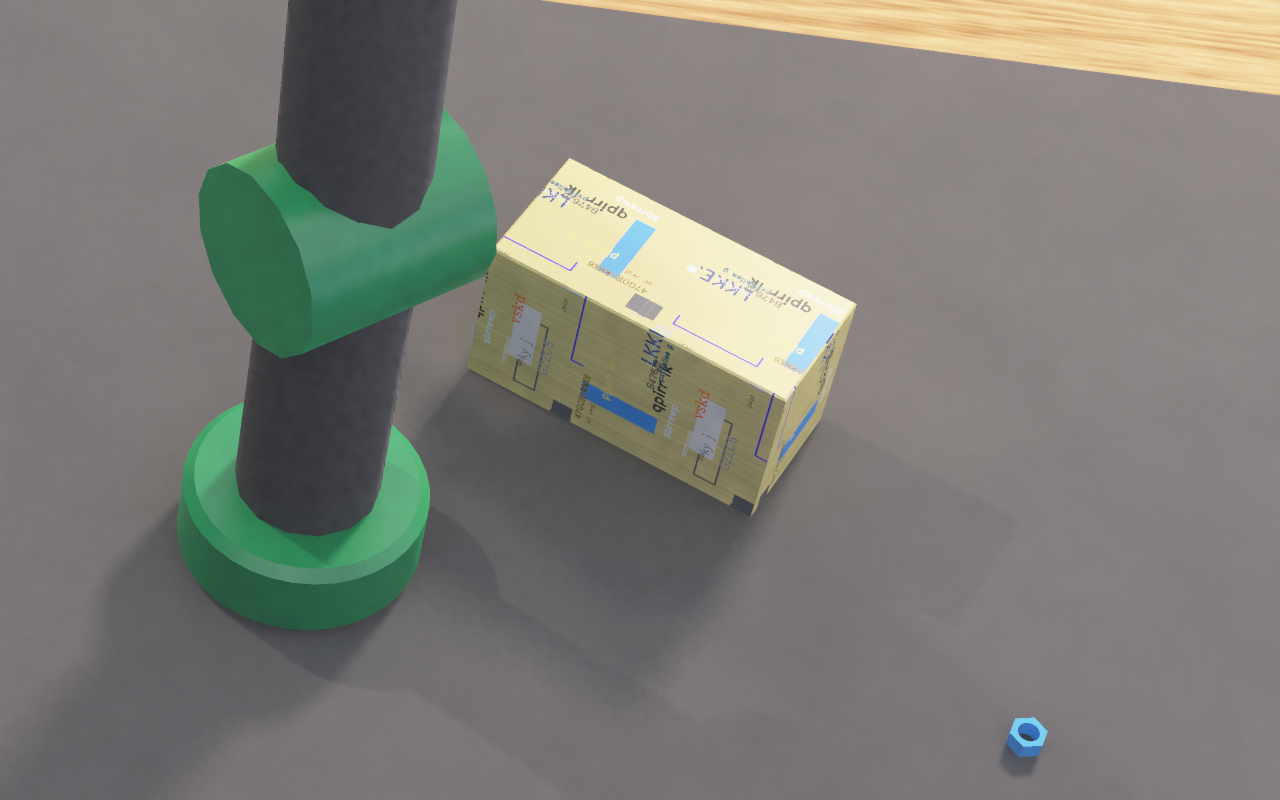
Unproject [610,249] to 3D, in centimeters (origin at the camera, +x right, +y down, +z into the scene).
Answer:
(-1.1, -5.7, 137.3)

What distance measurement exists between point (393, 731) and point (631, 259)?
0.208 m

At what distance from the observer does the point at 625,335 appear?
135.7 cm

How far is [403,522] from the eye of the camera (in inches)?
51.67

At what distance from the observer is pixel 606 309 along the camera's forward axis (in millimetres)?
1353

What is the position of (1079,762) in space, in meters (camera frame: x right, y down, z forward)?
(0.163, 0.135, 1.337)

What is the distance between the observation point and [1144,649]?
1.378 metres

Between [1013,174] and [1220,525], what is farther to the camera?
[1013,174]

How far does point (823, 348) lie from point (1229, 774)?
0.722 ft

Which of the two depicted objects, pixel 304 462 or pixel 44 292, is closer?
pixel 304 462

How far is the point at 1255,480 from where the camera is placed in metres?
1.447

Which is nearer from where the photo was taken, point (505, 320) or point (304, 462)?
point (304, 462)

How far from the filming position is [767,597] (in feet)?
4.474

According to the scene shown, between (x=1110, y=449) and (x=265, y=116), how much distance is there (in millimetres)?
372

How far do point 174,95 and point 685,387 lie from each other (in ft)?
0.897

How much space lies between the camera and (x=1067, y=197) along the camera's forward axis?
153.7 centimetres

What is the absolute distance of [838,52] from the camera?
1573 millimetres
